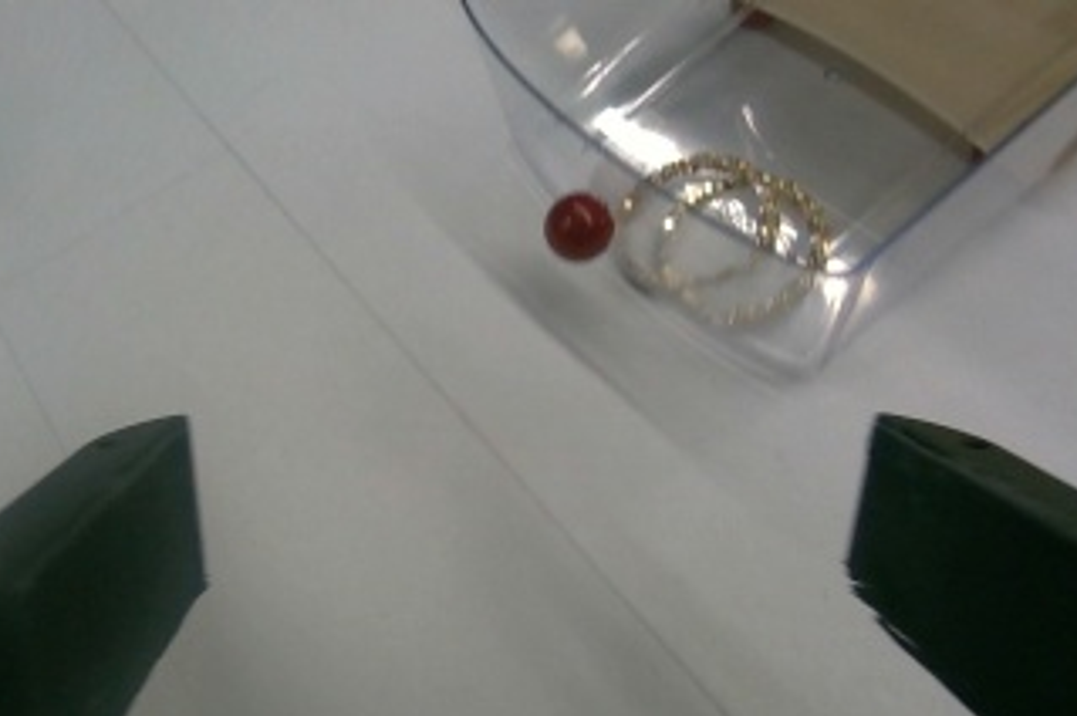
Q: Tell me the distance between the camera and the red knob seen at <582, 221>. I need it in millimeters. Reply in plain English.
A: Relative to the camera, the red knob seen at <582, 221> sits at a depth of 175 millimetres.
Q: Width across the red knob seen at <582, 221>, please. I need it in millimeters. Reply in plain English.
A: From the image, the width of the red knob seen at <582, 221> is estimated at 16 millimetres.
